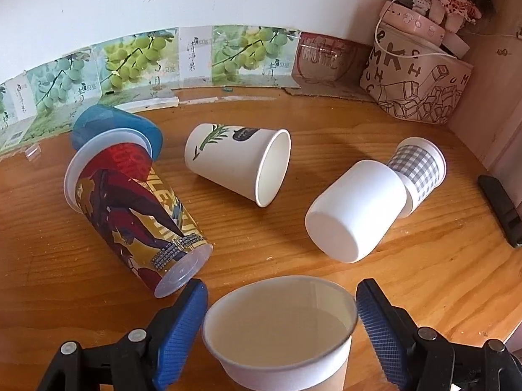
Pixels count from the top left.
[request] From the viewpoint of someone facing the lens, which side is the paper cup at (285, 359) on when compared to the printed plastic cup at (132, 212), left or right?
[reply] Left.
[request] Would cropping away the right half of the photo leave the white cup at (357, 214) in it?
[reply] No.
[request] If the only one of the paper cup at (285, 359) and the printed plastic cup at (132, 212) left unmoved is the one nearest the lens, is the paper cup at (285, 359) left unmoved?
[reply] Yes.
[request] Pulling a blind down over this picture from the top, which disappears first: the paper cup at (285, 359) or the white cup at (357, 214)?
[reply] The white cup.
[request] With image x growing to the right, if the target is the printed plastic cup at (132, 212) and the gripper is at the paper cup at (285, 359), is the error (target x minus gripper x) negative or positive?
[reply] Negative.
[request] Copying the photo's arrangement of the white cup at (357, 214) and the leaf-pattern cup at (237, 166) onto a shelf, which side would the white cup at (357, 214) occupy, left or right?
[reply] Right.
